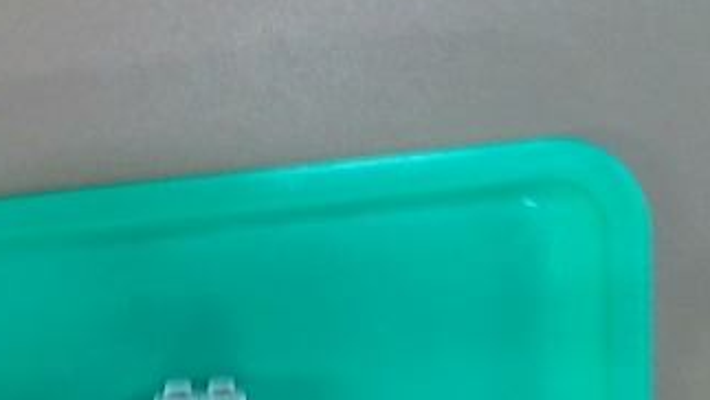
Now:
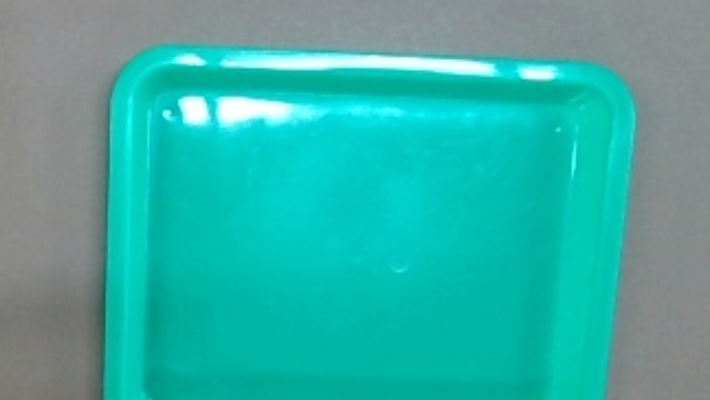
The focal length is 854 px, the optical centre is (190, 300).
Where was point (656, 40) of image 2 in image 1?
[669, 67]
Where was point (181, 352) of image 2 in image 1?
out of view
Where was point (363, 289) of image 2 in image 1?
out of view
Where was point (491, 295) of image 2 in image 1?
out of view
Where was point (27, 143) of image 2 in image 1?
out of view
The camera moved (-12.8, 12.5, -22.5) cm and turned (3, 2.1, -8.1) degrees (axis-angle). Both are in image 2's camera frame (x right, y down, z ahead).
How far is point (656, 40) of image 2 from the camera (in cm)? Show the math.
Match in image 1: (669, 67)
Lens distortion: small
Without the rotation = (669, 67) rotated by (-3, -2.1, 8.1) degrees = (648, 184)
Disparity in y = 184 - 40 = 144 px
Pixels from centre = 184 - 300 = -116 px
Depth = (focal length × move down - pixels from centre × move ahead) / disparity = (854 × 12.5 - (-116) × (-22.5)) / 144 = (10675 - 2610) / 144 = 8065 / 144 = 56.0 cm
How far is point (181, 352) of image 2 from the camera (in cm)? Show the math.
Match in image 1: out of view, so can't triangulate
Depth ≈ 58.7 cm
